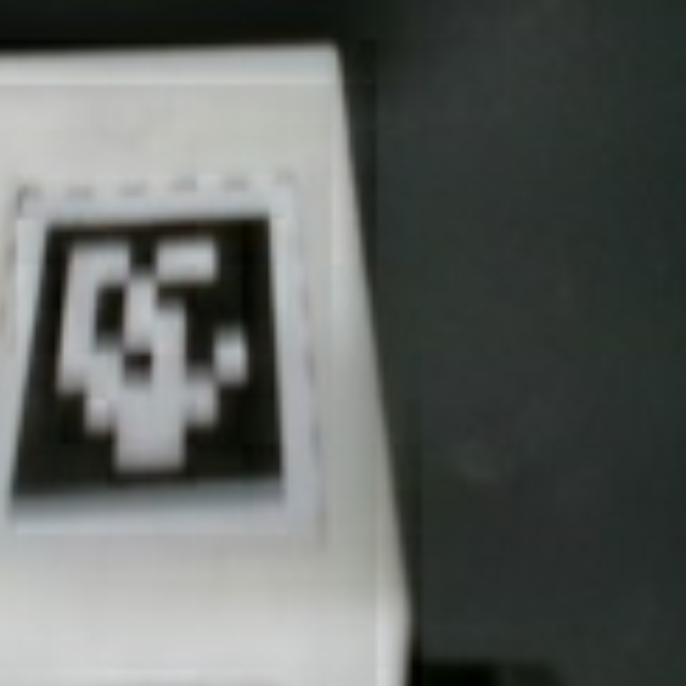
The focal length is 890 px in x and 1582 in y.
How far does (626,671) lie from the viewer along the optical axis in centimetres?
14.5

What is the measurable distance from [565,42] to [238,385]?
0.173 feet

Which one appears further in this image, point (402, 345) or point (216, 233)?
point (402, 345)

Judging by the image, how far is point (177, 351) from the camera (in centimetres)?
6.4

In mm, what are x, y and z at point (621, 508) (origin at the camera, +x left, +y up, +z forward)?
(-39, -13, 130)

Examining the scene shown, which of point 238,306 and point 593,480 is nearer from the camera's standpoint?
point 238,306

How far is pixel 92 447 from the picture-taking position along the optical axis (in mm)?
59

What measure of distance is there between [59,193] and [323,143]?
0.076 ft

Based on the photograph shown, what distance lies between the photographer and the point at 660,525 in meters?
0.13

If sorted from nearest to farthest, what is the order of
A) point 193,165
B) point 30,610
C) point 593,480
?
point 30,610 → point 193,165 → point 593,480

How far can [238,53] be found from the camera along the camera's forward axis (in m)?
0.09

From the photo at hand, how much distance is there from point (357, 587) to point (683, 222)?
71 mm

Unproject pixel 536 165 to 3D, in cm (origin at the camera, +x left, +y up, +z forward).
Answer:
(-2.2, 1.2, 10.6)

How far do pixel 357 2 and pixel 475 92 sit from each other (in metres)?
0.01

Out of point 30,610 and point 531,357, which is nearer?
point 30,610

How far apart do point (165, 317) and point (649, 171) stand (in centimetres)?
6.5

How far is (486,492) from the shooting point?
0.13 meters

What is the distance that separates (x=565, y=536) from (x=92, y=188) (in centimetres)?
8.1

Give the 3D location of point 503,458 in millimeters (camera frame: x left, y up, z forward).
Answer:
(-21, -9, 124)

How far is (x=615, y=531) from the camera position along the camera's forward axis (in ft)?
0.43

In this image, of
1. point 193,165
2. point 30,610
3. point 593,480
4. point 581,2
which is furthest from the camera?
point 593,480

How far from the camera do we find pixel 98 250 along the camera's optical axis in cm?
6.9

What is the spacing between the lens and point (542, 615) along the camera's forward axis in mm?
138
